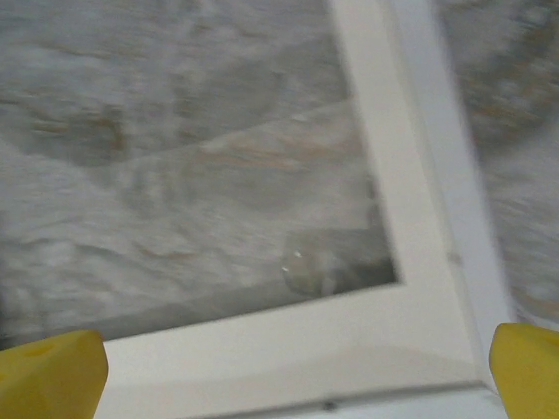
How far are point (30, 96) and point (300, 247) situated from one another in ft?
0.652

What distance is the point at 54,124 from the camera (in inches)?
9.80

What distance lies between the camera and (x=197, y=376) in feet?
0.751

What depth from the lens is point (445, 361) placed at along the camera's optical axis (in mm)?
199

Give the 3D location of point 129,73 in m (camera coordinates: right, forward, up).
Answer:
(-0.090, 0.235, 0.082)

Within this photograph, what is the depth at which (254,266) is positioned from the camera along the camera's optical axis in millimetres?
222

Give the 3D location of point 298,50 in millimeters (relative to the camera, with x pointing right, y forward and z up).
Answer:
(10, 210, 87)

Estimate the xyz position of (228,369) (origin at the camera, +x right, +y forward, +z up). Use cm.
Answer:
(-2.9, 22.4, -9.1)

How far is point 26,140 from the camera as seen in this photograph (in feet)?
0.834

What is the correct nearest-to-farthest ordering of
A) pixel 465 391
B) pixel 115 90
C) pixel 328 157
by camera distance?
pixel 465 391, pixel 328 157, pixel 115 90

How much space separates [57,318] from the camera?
0.254 meters

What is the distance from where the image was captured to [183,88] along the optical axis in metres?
0.227

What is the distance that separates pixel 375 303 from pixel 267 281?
0.060 meters

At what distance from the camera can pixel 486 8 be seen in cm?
18.7

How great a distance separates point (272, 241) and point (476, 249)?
106 millimetres

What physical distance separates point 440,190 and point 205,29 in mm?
158

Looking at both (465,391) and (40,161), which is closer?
(465,391)

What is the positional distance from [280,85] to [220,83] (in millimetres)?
35

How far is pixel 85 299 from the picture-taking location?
249 millimetres

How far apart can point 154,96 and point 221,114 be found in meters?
0.044

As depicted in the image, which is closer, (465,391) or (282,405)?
(465,391)

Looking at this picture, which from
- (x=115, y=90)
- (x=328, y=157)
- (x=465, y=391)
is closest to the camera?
(x=465, y=391)

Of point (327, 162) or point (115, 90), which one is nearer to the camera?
point (327, 162)
